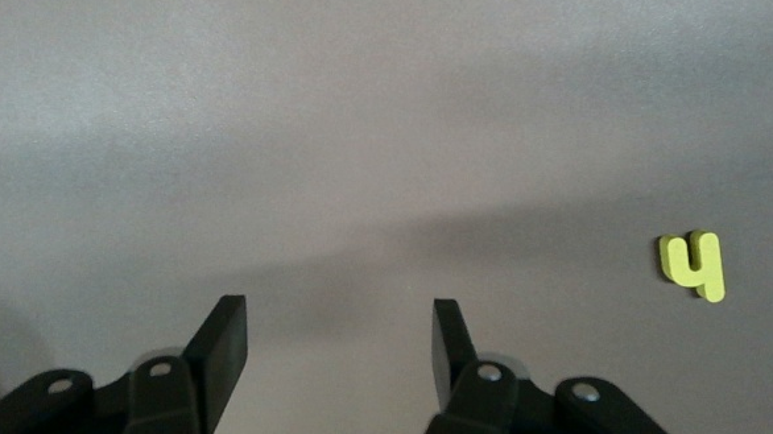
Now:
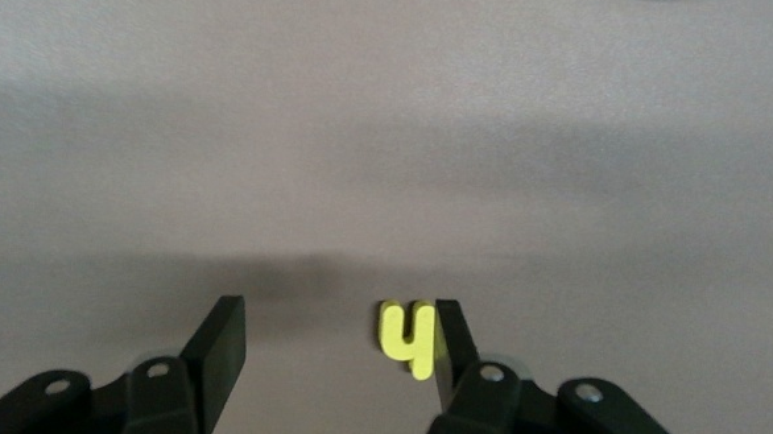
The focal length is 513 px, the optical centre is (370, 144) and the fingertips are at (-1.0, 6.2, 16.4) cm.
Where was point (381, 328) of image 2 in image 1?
[666, 260]
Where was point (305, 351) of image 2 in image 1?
[597, 293]
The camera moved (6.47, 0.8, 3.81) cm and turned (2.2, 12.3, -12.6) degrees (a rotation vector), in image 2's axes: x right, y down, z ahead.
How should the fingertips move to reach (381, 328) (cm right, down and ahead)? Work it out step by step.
Match in image 1: (666, 260)
Lens distortion: small
Corrected for the turn = (666, 260) rotated by (-2.2, -12.3, 12.6) degrees = (506, 316)
Parallax in x = 506 - 381 = 125 px
Pixels from centre = 506 - 370 = 136 px
Depth = (focal length · move right - pixels from centre · move ahead) / parallax = (513 · 6.47 - 136 · 3.81) / 125 = (3319.11 - 518.16) / 125 = 2800.95 / 125 = 22.4 cm
Right of the camera = (x - centre x) · depth / focal length = (381 - 370) · 22.4 / 513 = 0.5 cm
Down from the camera = (y - centre y) · depth / focal length = (328 - 144) · 22.4 / 513 = 8.0 cm
Offset = (right, down, depth) - fingertips = (0.5, 8.0, 22.4) - (-1.0, 6.2, 16.4) = (1.5, 1.8, 6.0) cm
Between the fingers? no
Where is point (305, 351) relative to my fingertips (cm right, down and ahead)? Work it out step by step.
Match in image 1: (597, 293)
Lens distortion: small
Corrected for the turn = (597, 293) rotated by (-2.2, -12.3, 12.6) degrees = (441, 337)
Parallax in x = 441 - 305 = 136 px
Pixels from centre = 441 - 370 = 71 px
Depth = (focal length · move right - pixels from centre · move ahead) / parallax = (513 · 6.47 - 71 · 3.81) / 136 = (3319.11 - 270.51) / 136 = 3048.6 / 136 = 22.4 cm
Right of the camera = (x - centre x) · depth / focal length = (305 - 370) · 22.4 / 513 = -2.8 cm
Down from the camera = (y - centre y) · depth / focal length = (351 - 144) · 22.4 / 513 = 9.0 cm
Offset = (right, down, depth) - fingertips = (-2.8, 9.0, 22.4) - (-1.0, 6.2, 16.4) = (-1.8, 2.8, 6.0) cm
Between the fingers? no
